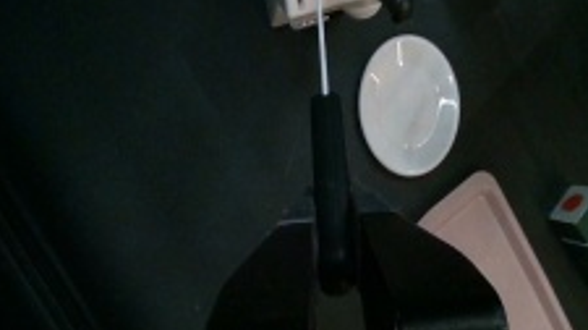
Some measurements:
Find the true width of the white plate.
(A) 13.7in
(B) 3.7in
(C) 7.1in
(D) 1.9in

(B)

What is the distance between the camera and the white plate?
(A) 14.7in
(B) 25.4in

(A)

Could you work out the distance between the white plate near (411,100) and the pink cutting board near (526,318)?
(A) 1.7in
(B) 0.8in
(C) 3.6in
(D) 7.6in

(D)

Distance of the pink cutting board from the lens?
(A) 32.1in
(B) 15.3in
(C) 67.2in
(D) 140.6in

(B)

